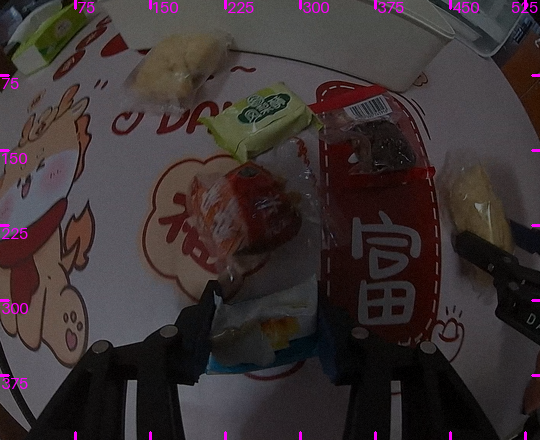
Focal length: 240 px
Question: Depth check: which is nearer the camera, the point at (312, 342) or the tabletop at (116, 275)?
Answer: the point at (312, 342)

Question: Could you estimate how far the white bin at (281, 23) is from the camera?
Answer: about 138 mm

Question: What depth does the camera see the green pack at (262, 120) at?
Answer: about 137 mm

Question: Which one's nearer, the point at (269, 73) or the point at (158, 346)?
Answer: the point at (158, 346)

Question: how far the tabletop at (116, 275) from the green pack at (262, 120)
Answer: about 133 mm

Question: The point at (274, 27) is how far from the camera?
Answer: about 142 mm

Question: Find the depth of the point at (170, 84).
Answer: about 135 mm

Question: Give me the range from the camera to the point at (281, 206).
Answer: about 112 mm

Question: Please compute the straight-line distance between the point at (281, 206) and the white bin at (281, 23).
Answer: about 149 mm

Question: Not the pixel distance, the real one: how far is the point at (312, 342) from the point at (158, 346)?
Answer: about 69 mm

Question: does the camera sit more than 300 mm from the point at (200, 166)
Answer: no

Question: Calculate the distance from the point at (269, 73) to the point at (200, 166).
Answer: about 104 mm

